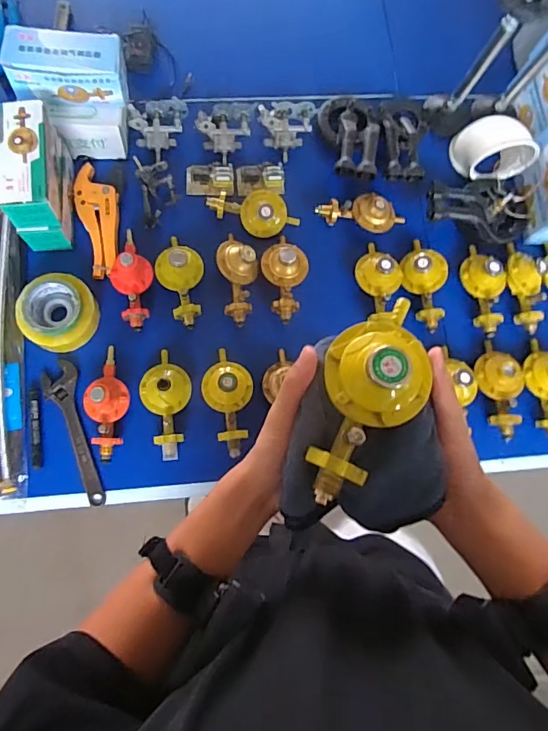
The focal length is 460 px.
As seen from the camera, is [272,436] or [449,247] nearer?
[272,436]

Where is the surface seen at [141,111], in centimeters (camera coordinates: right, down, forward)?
(-26.1, -49.7, 86.0)

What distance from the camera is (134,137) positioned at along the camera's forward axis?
2.892 ft

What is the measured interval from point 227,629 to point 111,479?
0.439m

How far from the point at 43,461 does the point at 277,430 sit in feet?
1.752

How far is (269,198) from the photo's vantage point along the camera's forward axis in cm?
83.5

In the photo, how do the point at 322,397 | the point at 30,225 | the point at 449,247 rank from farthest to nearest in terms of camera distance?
the point at 449,247
the point at 30,225
the point at 322,397

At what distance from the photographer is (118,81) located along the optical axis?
2.445 ft

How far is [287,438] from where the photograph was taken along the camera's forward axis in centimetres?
38.3

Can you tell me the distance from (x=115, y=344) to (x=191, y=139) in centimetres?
43.7

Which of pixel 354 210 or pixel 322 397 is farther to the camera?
pixel 354 210

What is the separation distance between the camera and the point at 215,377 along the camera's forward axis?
2.532 feet

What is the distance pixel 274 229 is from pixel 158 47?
470mm

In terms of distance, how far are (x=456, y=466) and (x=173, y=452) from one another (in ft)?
1.535

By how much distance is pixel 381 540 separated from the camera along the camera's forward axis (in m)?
0.708

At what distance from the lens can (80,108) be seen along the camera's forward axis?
2.537 ft

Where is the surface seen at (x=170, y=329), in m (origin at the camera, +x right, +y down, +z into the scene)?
(-0.187, -0.064, 0.804)

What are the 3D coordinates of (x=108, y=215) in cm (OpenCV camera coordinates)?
(-30.6, -27.8, 81.7)

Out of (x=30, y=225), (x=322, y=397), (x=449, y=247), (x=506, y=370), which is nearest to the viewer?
(x=322, y=397)

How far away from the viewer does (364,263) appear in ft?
2.797

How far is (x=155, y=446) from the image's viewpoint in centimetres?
76.7

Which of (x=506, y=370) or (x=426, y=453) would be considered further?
(x=506, y=370)

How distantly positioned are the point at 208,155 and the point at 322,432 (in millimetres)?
721
